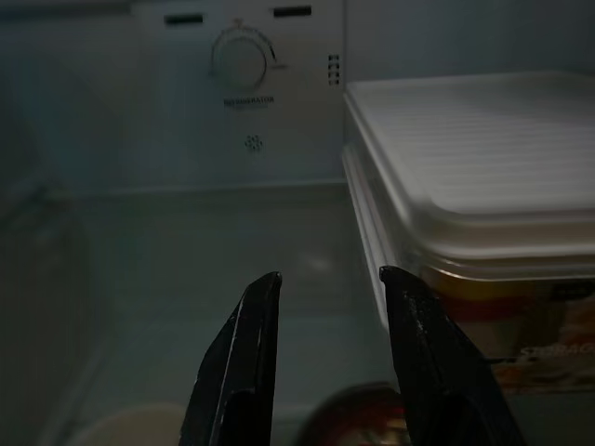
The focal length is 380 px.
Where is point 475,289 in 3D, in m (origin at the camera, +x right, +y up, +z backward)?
(0.063, -0.025, -0.133)

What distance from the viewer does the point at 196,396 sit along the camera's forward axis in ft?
0.218

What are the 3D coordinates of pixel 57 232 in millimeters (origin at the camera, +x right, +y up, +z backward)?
(-247, -16, -386)

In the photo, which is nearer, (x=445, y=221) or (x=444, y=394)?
(x=444, y=394)

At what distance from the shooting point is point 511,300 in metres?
0.137

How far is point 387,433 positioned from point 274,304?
298mm

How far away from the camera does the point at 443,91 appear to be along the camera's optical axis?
0.281 meters

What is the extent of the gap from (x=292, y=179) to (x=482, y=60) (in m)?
0.188

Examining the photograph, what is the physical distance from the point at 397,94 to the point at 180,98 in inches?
7.30

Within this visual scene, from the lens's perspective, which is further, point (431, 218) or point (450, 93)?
point (450, 93)

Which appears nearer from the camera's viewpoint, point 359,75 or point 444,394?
point 444,394

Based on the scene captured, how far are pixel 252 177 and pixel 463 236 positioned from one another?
0.268 meters

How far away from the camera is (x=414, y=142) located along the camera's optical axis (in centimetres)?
19.0

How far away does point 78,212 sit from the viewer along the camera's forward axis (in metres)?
0.395

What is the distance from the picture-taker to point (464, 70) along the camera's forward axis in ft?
0.980

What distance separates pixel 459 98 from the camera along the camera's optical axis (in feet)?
0.853

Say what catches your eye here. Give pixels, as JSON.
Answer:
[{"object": "lidded clear plastic food box", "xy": [474, 168]}]

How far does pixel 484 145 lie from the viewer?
7.09 inches
